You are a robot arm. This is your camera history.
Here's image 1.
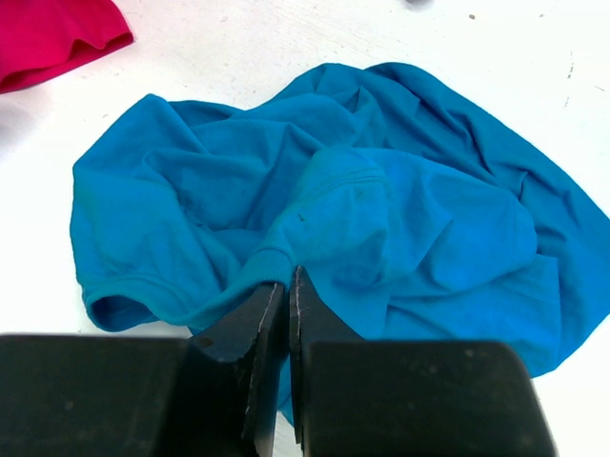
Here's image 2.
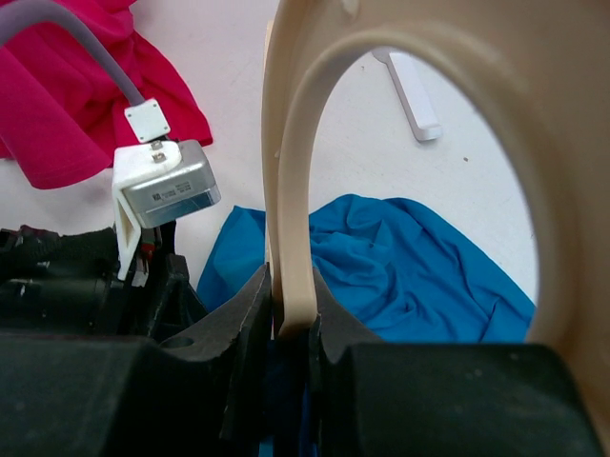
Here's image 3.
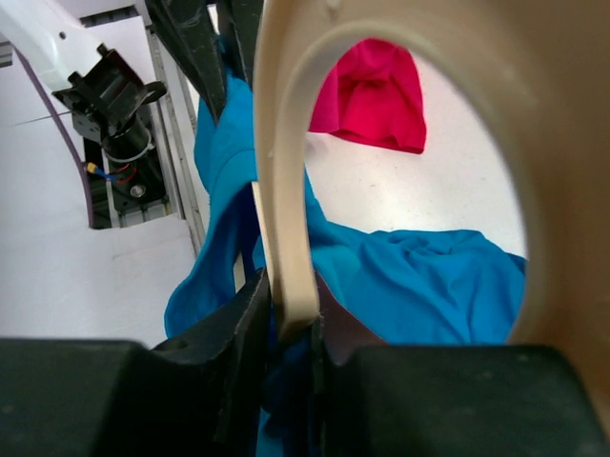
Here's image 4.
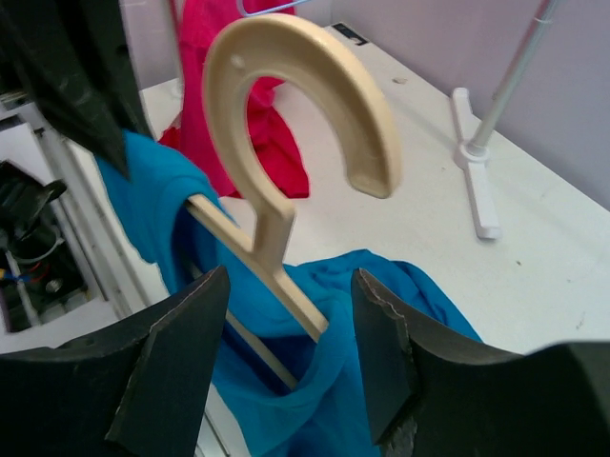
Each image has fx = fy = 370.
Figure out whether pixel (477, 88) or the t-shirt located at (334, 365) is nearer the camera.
The t-shirt located at (334, 365)
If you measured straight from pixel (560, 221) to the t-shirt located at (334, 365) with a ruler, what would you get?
0.607 m
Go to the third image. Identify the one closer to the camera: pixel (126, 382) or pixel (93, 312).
Pixel (126, 382)
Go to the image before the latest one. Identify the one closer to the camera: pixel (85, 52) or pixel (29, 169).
Pixel (85, 52)
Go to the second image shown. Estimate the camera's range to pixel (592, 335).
0.061 m
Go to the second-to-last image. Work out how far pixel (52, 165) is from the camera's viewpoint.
0.526 m
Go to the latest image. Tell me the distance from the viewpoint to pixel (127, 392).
0.065 m
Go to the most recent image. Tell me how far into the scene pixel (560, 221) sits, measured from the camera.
0.612 m
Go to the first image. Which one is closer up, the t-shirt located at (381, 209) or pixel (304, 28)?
The t-shirt located at (381, 209)
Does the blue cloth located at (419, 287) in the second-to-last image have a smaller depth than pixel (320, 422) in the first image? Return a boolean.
False
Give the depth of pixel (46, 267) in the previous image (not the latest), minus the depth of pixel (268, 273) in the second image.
0.325 m
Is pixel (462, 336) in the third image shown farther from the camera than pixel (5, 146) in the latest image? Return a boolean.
False
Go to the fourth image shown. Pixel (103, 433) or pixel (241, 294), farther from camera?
Pixel (241, 294)
